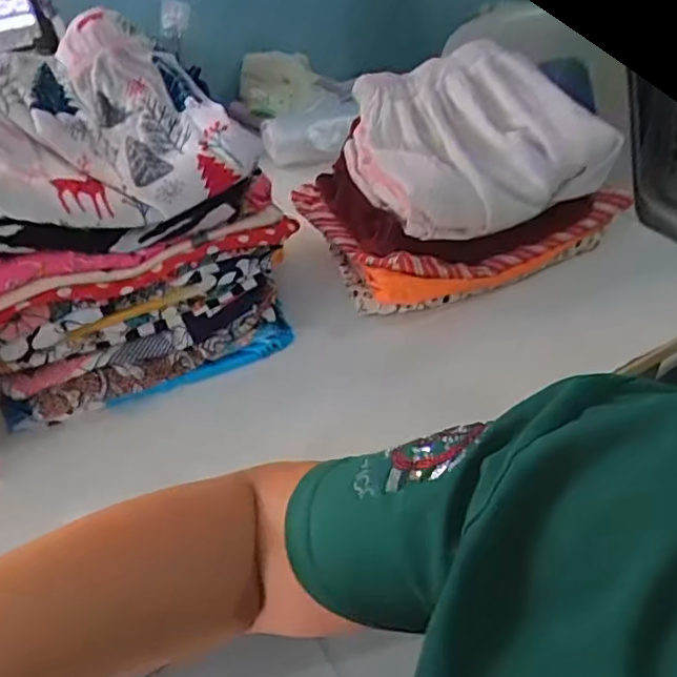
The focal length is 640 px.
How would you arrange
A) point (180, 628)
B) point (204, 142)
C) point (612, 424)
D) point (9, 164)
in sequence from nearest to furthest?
point (612, 424) → point (180, 628) → point (9, 164) → point (204, 142)

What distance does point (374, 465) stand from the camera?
33.5 centimetres

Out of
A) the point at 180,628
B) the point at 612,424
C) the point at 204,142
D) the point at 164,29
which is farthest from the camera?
the point at 164,29

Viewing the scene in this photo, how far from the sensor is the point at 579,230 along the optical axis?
623mm

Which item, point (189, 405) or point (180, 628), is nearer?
point (180, 628)

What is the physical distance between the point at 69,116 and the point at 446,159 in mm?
319

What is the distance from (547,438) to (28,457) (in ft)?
1.425

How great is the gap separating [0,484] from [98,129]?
0.289 meters

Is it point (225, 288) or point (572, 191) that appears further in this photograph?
point (572, 191)

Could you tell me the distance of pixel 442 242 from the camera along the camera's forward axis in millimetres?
587

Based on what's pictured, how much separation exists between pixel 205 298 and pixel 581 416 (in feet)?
1.178

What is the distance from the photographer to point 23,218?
17.51 inches

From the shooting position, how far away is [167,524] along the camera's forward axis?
316 millimetres

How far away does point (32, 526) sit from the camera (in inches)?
20.20

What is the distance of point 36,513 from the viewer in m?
0.512

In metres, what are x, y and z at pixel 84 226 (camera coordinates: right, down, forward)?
(-0.188, -0.083, 0.473)

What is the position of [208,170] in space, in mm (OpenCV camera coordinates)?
(-102, -132, 503)

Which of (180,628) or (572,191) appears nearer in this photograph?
(180,628)

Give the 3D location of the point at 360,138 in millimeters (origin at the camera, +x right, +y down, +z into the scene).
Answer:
(22, -207, 662)

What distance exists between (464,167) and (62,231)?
33.9 cm

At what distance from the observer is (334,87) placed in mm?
987

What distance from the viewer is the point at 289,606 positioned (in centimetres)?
36.7

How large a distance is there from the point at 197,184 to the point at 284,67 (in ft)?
1.701
